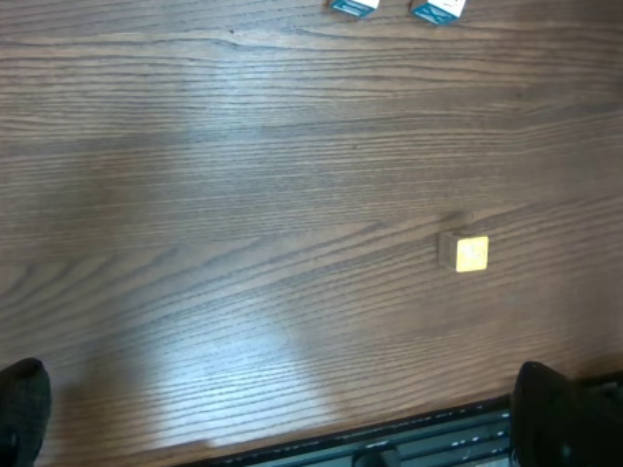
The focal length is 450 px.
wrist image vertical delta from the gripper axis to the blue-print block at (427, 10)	7.3 cm up.
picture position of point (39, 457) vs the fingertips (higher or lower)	Lower.
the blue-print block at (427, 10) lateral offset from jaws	12.0 cm right.
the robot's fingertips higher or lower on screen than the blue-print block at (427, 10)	Lower.
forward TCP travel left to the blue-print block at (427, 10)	31.6 cm.
